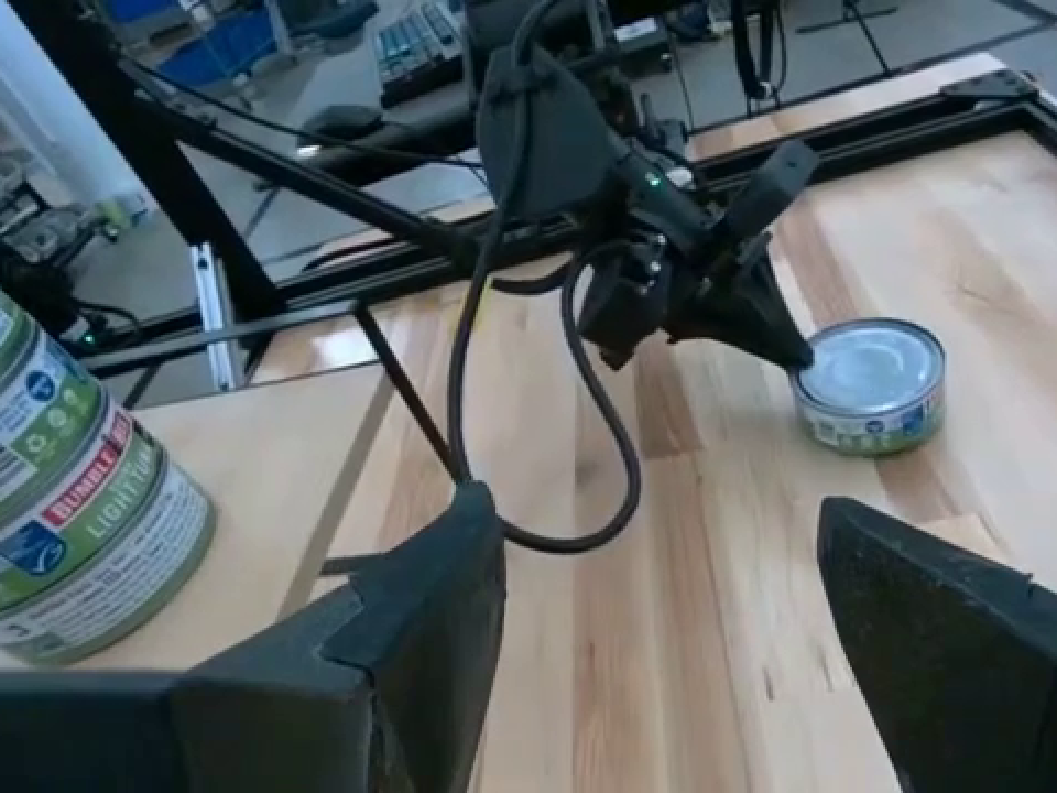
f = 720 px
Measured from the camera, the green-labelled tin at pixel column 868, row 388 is 39.4 centimeters away.
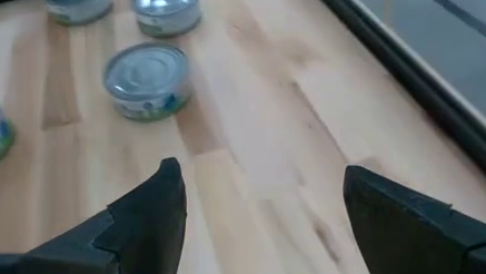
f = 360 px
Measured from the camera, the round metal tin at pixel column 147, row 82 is 35.0 centimeters away.
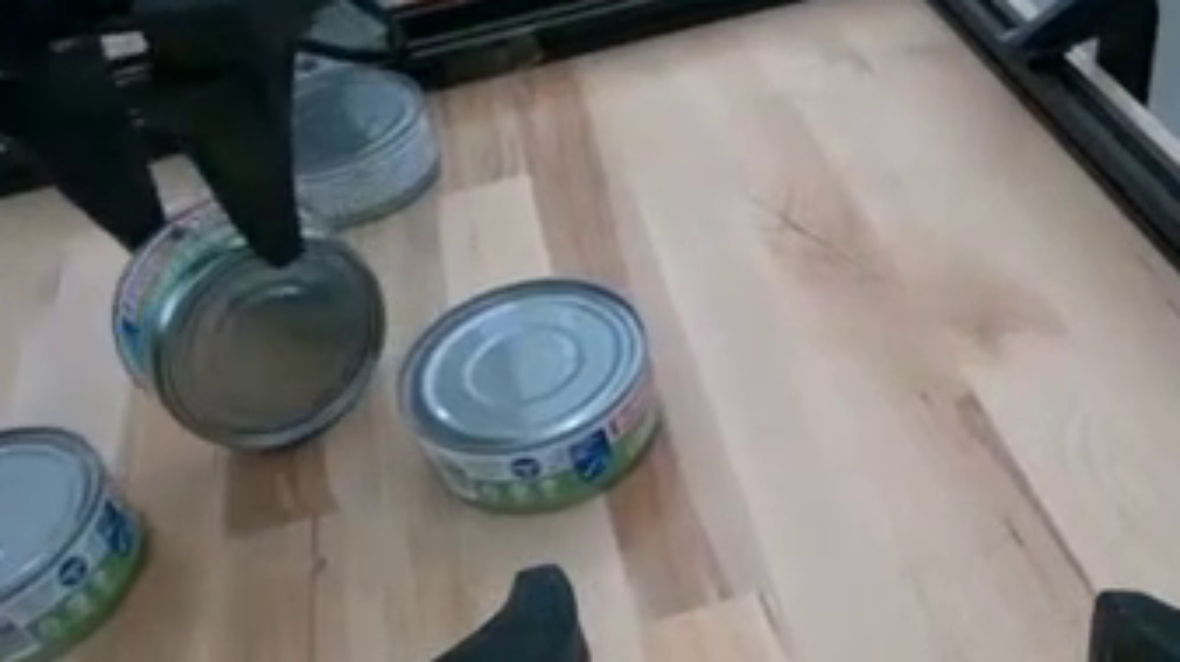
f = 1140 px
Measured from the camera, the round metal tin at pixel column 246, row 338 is 38.8 centimeters away.
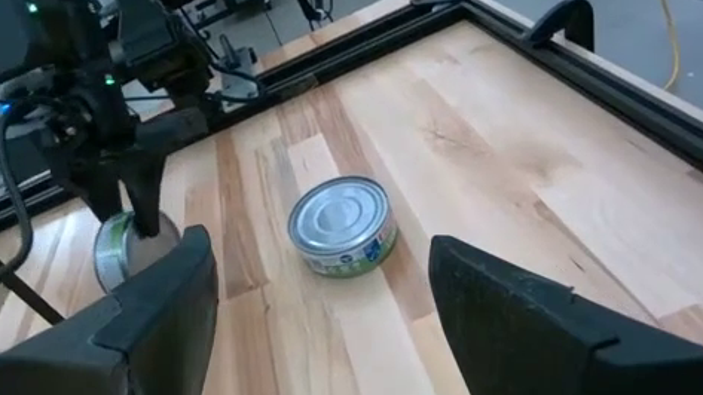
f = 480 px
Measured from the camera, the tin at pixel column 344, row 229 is 37.9 centimeters away.
